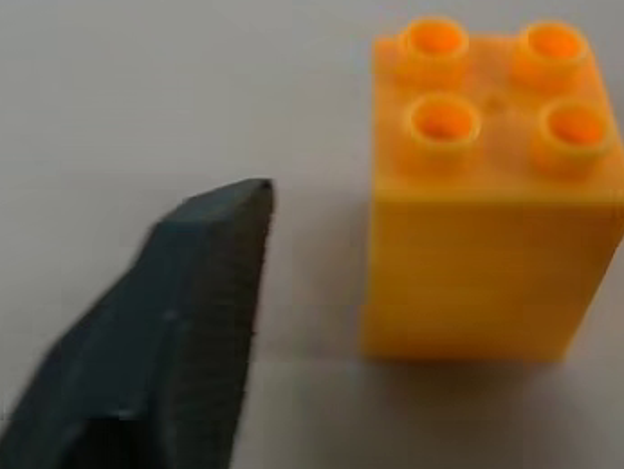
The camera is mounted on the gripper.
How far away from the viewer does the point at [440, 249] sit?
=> Close to 90 mm.
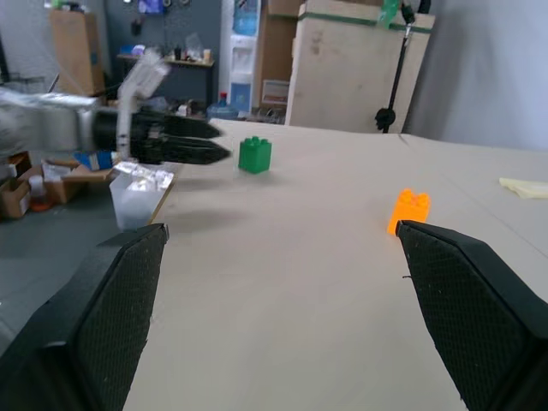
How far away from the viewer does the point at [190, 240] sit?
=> Close to 298 mm.
